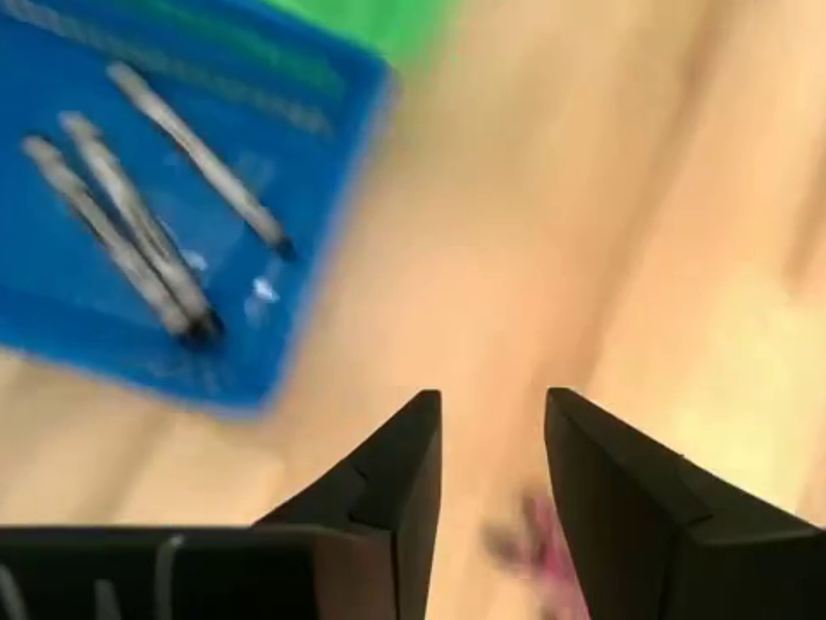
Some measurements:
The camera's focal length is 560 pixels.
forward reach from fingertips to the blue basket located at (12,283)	8 cm
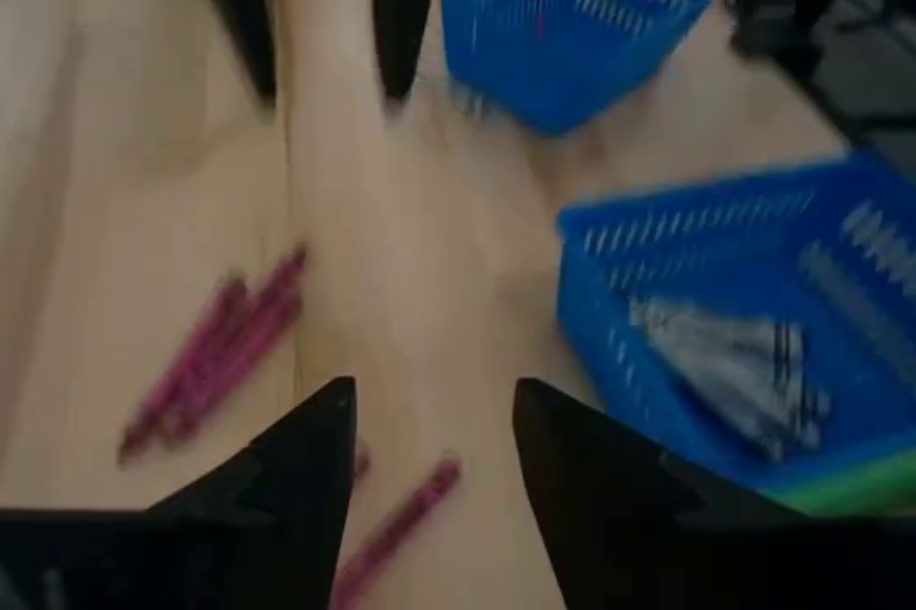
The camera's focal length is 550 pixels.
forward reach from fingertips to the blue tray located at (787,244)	16 cm
